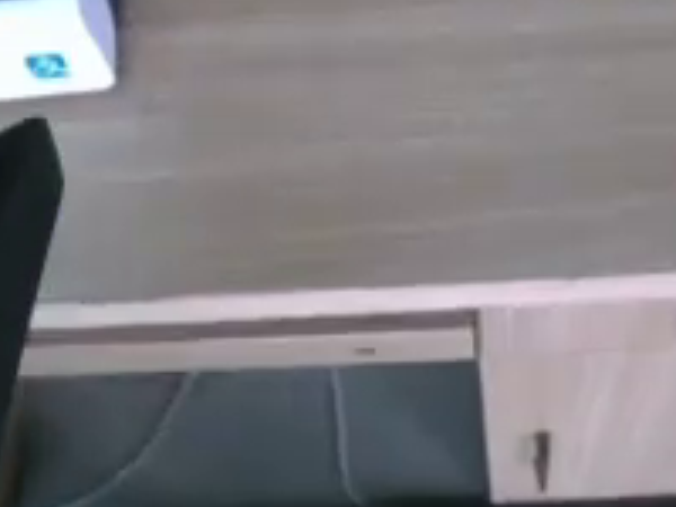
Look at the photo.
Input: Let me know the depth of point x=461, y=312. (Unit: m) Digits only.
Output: 0.500
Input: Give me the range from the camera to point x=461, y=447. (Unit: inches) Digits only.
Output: 43.2
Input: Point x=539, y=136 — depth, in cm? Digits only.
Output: 45.9
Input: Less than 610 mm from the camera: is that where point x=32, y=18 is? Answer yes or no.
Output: yes
